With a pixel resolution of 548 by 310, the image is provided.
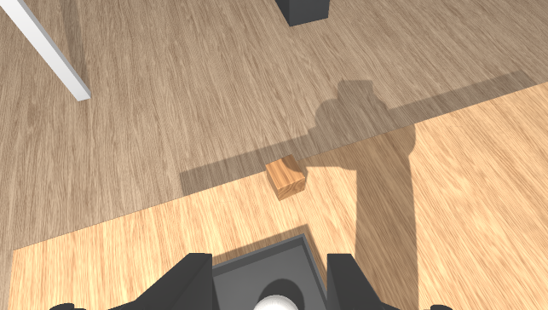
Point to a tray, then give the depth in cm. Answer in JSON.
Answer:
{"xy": [264, 279], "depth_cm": 43.1}

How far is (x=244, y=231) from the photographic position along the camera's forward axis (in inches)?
18.46

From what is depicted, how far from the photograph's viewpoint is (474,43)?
73.54 inches

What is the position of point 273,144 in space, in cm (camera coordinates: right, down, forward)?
(0.1, -5.1, 157.5)

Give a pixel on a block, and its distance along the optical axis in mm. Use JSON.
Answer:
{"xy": [285, 177], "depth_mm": 461}

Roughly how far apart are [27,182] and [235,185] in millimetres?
1440

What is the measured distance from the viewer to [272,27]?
2.02 meters

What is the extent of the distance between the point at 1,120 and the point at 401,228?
1.99m

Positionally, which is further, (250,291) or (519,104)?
(519,104)

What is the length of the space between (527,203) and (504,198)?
3.1 cm

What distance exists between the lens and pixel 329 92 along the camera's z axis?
1.73m

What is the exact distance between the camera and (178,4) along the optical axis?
2.18 meters

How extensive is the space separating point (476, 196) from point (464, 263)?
104 mm

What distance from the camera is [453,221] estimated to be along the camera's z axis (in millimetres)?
458

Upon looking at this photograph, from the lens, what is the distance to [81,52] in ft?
6.47

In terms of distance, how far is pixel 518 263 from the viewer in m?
0.42

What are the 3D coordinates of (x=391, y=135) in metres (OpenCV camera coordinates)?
(0.193, -0.031, 0.537)
